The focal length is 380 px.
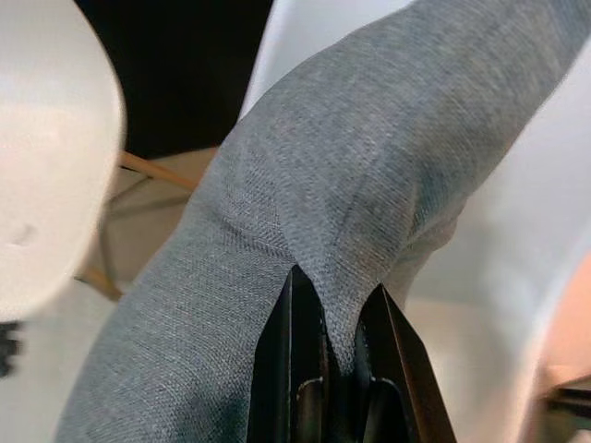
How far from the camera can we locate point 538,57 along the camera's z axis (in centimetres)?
10.4

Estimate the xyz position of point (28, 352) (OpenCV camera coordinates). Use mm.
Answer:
(-761, 381, 1062)

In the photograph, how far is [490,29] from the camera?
9.6 centimetres

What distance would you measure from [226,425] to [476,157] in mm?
95

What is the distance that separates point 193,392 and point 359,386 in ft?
0.152

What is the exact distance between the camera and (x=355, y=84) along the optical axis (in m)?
0.093

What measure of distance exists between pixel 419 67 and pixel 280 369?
76mm

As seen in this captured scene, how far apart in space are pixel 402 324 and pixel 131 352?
7.5 centimetres

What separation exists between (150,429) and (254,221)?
0.193 ft

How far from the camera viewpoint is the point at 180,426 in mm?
92

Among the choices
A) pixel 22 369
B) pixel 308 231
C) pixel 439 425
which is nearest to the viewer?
pixel 439 425

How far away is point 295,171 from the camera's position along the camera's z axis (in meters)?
0.092

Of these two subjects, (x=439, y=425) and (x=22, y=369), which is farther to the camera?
(x=22, y=369)

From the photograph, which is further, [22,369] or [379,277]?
[22,369]

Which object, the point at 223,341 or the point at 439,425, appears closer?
the point at 439,425

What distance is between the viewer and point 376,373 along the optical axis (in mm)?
68

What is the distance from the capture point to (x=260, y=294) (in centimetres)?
10.2

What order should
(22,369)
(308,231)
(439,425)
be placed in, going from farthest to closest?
(22,369) > (308,231) > (439,425)

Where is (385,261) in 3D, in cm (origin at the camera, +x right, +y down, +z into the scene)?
(2.0, 1.0, 8.5)

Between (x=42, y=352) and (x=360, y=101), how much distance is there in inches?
51.03

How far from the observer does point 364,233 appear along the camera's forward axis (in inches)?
3.24

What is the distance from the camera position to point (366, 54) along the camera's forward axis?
0.317 ft

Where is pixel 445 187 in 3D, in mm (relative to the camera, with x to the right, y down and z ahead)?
(38, -8, 94)
